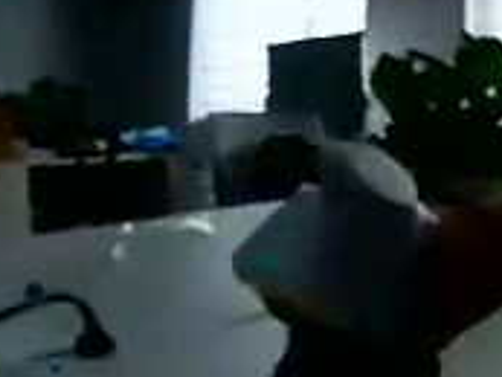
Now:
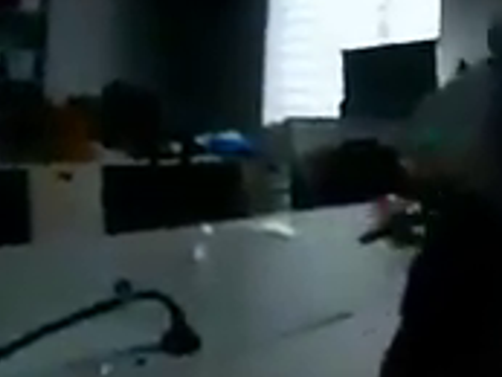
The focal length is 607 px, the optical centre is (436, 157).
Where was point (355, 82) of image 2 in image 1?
[279, 76]
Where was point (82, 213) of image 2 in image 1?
[9, 213]
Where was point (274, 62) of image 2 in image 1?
[199, 57]
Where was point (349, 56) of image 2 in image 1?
[274, 50]
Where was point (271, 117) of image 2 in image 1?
[196, 112]
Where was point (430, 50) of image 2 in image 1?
[355, 43]
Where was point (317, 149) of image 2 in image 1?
[241, 144]
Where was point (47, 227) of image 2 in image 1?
out of view
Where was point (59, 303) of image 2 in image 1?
out of view
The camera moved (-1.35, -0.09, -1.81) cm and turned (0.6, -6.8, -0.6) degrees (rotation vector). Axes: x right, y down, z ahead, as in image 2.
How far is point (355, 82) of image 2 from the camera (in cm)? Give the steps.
Same point in image 1: (279, 76)
Lens distortion: small
Corrected for the turn = (279, 76) rotated by (-0.6, 6.8, 0.6) degrees = (355, 83)
Shift in y = 83 − 82 = 1 px, too small to triangulate
Depth by eye ≈ 336.9 cm
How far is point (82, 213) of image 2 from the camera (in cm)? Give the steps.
Same point in image 1: (9, 213)
Lens distortion: too large to triangulate
Depth by eye ≈ 247.0 cm
